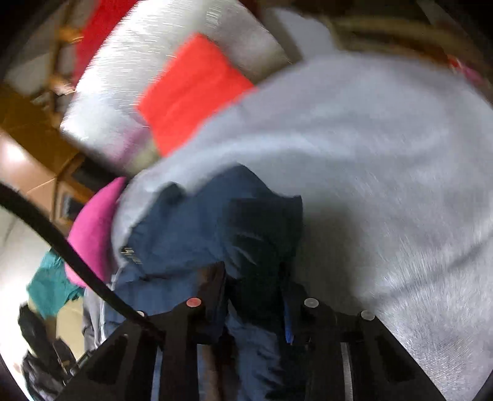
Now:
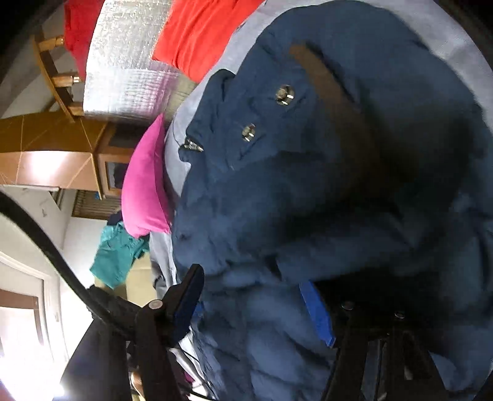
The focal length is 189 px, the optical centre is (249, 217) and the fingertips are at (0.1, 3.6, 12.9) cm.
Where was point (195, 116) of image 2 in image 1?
[139, 227]
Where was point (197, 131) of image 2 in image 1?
[138, 243]
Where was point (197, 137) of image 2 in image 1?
[136, 249]
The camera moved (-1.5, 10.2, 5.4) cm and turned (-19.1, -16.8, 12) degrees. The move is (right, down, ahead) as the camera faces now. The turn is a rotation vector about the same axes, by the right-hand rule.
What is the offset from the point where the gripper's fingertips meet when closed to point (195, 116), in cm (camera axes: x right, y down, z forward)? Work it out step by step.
Match in image 1: (139, 227)
Lens distortion: too large to triangulate
Depth ≈ 24.9 cm
Right of the camera ≈ -8.1 cm
Down from the camera ≈ -15.3 cm
Offset = (right, down, depth) - fingertips = (-8.1, -15.3, 24.9) - (0.1, 3.6, 12.9) = (-8.2, -18.9, 12.0) cm
Is that point where the fingertips would close? no
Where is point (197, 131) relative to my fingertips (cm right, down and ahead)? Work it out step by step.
Match in image 1: (138, 243)
Lens distortion: too large to triangulate
Depth ≈ 25.1 cm
Right of the camera ≈ -7.6 cm
Down from the camera ≈ -12.6 cm
Offset = (right, down, depth) - fingertips = (-7.6, -12.6, 25.1) - (0.1, 3.6, 12.9) = (-7.7, -16.2, 12.2) cm
Is that point where the fingertips would close? no
